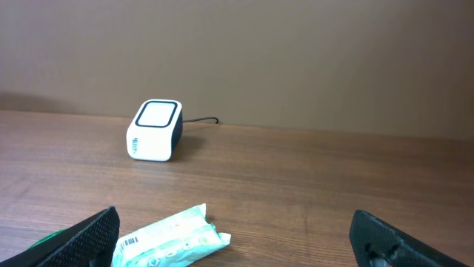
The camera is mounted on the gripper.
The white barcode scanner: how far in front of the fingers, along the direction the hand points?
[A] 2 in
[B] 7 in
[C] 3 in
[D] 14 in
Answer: D
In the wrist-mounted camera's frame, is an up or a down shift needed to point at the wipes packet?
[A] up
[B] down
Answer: B
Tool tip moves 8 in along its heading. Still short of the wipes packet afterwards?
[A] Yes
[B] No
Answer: B
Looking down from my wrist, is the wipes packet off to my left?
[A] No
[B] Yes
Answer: B
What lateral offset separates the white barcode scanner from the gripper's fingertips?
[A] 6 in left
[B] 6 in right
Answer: A
